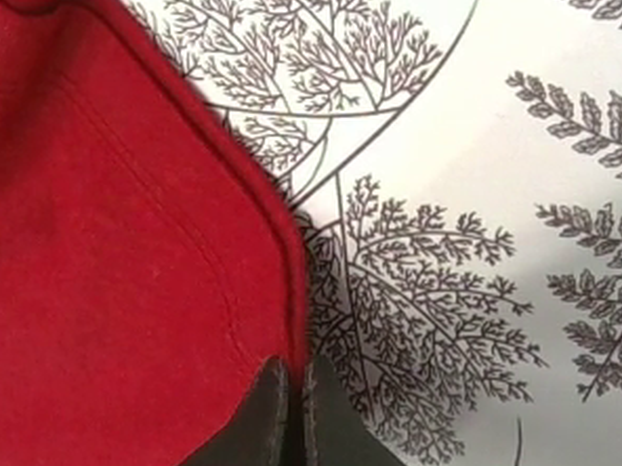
**which of the spot at column 13, row 189 and the spot at column 452, row 406 does the camera see from farther away**
The spot at column 13, row 189 is further.

**Of the spot at column 179, row 223 and the spot at column 602, row 91, is the latter farther from the camera? Yes or no?**
No

**The spot at column 389, row 57 vs the spot at column 143, row 263: is the first one nearer the camera? Yes or no?**
Yes

**Estimate the distance between the camera and the spot at column 236, row 3. In mm, please.**
150 mm from the camera.

**The spot at column 389, row 57 from the spot at column 452, row 406, distance? In mm, please.**
approx 64 mm

